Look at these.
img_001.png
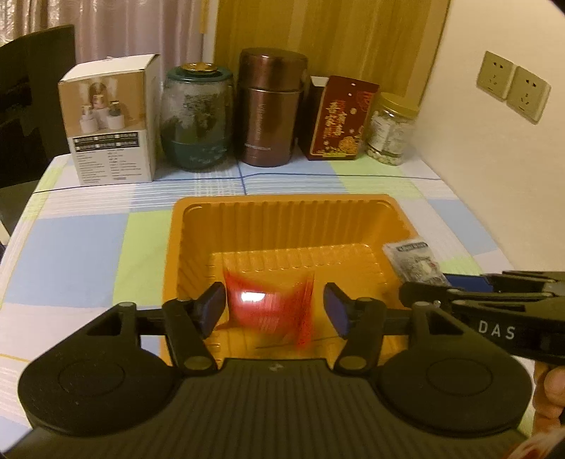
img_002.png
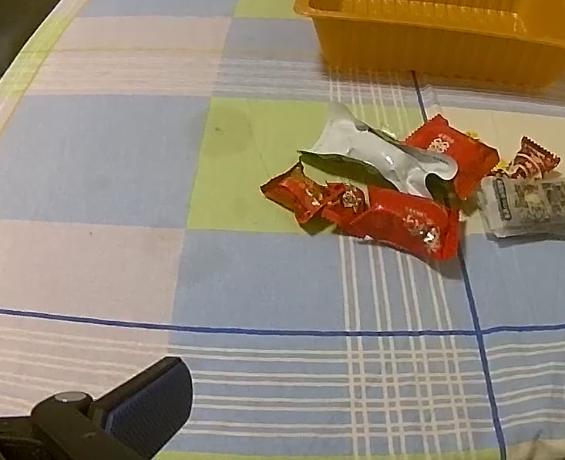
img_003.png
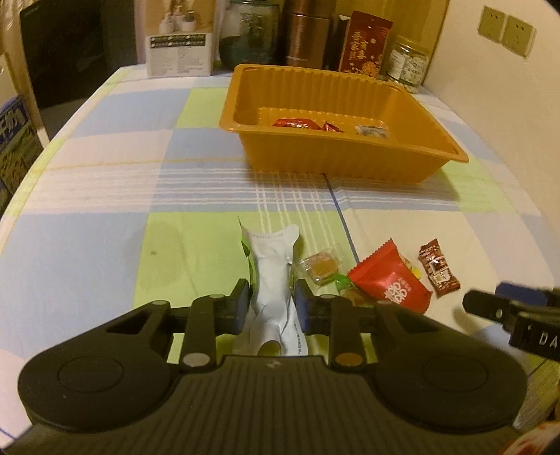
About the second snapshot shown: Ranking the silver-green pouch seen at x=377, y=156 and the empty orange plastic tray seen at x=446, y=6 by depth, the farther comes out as the empty orange plastic tray.
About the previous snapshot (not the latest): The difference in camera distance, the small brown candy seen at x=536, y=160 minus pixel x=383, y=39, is -7 cm.
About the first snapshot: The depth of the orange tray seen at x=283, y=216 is 30 cm.
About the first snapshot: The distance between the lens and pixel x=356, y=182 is 46 cm.
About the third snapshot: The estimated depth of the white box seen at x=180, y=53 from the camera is 40 cm.
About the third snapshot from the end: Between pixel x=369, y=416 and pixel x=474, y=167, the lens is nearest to pixel x=369, y=416.
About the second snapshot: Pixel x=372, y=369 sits 30 cm from the camera.
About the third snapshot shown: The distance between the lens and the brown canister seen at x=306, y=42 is 44 cm.
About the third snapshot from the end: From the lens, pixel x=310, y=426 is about 4 cm away.
